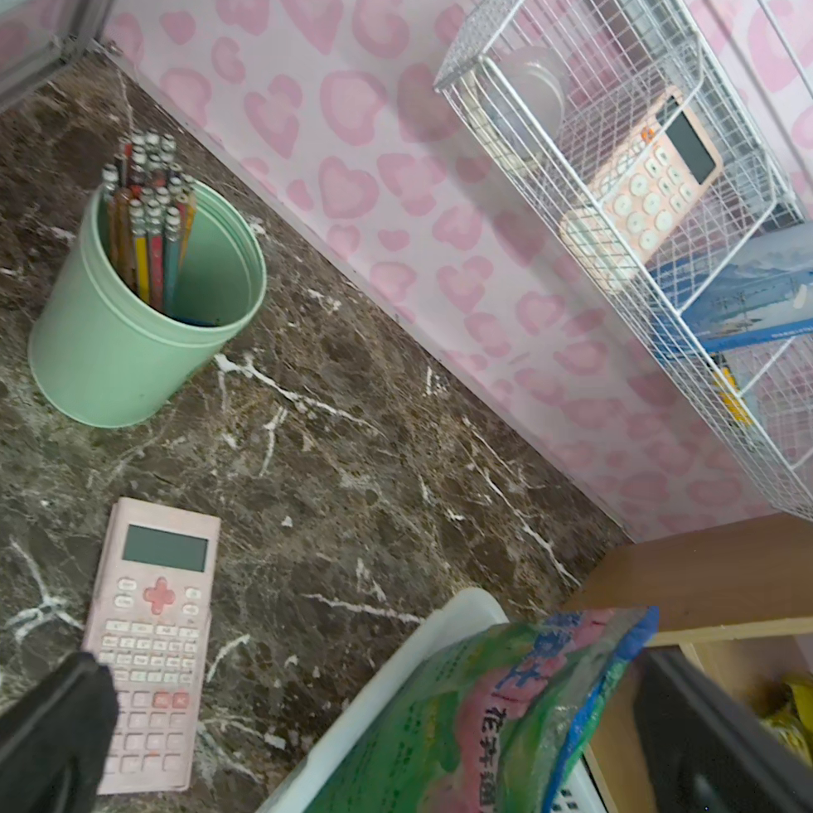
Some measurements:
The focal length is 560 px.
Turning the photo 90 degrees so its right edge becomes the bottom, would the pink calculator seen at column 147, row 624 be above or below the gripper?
above
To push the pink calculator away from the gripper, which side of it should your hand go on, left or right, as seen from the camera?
right
